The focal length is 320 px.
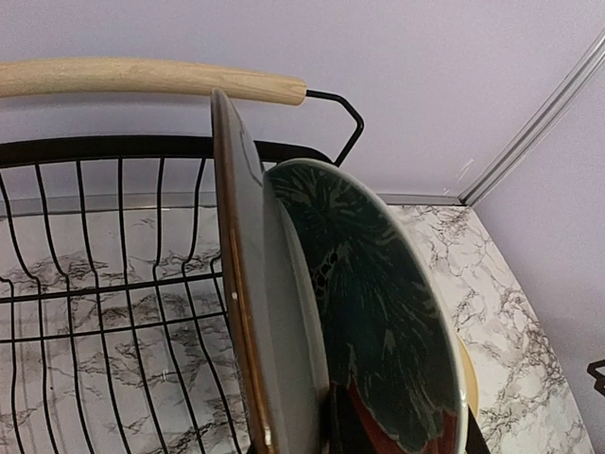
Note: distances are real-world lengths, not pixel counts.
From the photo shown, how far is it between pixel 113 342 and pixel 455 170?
59.8 cm

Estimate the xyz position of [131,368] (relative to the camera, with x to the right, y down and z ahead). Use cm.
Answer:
(-14.4, 11.0, 21.8)

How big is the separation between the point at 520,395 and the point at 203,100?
567 millimetres

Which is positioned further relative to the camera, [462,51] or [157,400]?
[462,51]

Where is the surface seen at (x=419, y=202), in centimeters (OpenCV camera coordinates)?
(19.9, -5.5, 54.8)

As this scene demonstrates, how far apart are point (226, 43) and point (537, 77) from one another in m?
0.506

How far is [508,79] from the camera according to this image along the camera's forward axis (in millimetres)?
395

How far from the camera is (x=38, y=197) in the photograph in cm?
25.4

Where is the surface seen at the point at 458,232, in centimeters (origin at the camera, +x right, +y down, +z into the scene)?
(27.7, -0.3, 54.8)

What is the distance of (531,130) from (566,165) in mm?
102

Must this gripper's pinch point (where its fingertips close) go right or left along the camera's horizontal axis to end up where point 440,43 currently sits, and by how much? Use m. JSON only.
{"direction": "right", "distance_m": 0.155}

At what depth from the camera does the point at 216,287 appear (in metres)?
0.296

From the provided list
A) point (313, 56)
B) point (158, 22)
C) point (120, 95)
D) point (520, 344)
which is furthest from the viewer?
point (520, 344)

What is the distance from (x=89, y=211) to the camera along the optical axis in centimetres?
28.1

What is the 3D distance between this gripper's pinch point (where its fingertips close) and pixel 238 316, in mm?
59

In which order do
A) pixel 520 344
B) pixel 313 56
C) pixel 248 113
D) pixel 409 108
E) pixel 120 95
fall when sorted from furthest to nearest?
1. pixel 520 344
2. pixel 409 108
3. pixel 248 113
4. pixel 313 56
5. pixel 120 95

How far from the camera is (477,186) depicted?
25.14 inches

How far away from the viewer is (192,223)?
330 mm

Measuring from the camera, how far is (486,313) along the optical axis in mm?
442

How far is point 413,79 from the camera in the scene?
347 mm

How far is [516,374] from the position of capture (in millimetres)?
391

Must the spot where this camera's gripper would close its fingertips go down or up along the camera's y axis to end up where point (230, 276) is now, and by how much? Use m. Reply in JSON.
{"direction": "up", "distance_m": 0.046}

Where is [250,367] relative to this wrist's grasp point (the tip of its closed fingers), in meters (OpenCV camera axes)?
(-0.010, -0.032, -0.046)

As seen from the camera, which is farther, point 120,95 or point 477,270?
point 477,270

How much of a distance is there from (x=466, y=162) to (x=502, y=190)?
140 mm

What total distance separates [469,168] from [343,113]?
35.8 cm
